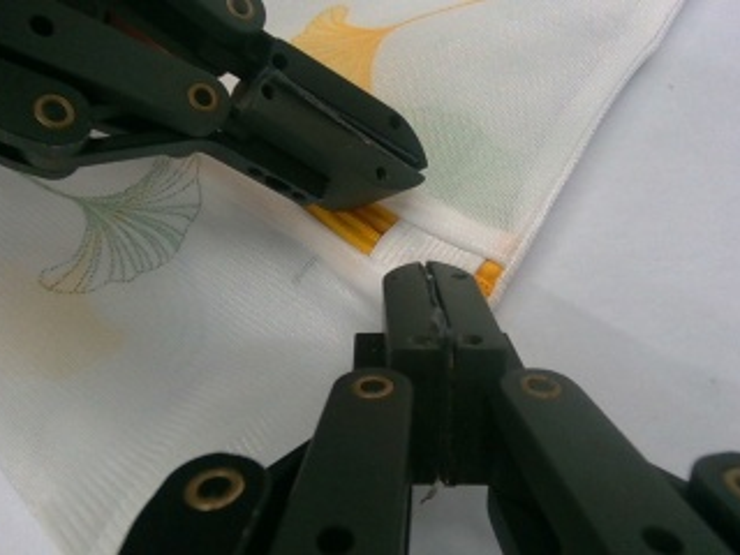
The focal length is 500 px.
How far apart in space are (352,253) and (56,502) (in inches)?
3.69

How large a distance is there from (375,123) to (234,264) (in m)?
0.05

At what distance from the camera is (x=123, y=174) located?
0.473 ft

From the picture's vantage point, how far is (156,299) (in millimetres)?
130

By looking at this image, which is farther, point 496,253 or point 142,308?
point 142,308

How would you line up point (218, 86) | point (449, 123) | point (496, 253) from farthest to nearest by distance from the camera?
point (449, 123)
point (496, 253)
point (218, 86)

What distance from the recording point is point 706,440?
0.301 feet

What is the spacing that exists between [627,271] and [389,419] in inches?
2.83

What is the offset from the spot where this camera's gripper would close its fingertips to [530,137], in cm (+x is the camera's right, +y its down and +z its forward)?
(2.7, -4.3, 0.9)

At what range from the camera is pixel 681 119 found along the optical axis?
0.12 meters

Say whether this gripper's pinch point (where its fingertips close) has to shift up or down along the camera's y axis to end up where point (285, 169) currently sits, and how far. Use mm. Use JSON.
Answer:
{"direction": "up", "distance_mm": 29}

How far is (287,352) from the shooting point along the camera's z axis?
11.2 centimetres

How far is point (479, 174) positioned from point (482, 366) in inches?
2.30

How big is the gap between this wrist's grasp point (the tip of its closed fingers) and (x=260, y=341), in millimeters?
40

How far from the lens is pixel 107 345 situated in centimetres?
13.0

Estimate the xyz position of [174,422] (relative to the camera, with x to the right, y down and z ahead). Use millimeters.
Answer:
(-46, 34, 118)

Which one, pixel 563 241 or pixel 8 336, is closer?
pixel 563 241

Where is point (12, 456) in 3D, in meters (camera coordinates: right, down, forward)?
(-0.091, 0.046, 0.129)

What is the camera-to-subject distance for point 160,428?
119mm

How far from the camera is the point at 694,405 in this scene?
9.4 cm

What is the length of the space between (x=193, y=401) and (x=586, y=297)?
3.66 inches

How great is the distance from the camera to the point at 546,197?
115mm

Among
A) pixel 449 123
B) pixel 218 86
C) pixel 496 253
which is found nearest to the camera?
pixel 218 86

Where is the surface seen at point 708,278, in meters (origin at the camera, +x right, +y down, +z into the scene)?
(0.070, 0.000, 0.102)

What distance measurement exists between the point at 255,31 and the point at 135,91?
26 mm

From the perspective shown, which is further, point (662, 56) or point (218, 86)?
point (662, 56)

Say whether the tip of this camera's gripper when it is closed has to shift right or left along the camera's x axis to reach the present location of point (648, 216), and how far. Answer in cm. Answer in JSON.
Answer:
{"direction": "right", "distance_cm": 5.0}
